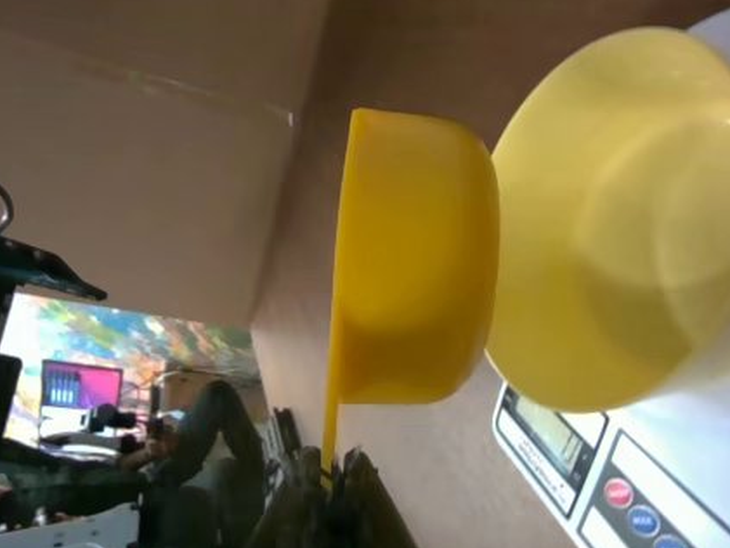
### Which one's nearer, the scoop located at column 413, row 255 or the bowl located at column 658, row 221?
The scoop

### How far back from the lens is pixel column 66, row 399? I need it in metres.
Roughly 2.421m

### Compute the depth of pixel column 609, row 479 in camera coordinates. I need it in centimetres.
Roughly 23.3cm

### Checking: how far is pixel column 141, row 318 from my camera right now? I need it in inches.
Roughly 105.5in

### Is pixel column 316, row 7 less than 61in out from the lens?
Yes

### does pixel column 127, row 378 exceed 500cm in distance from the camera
No

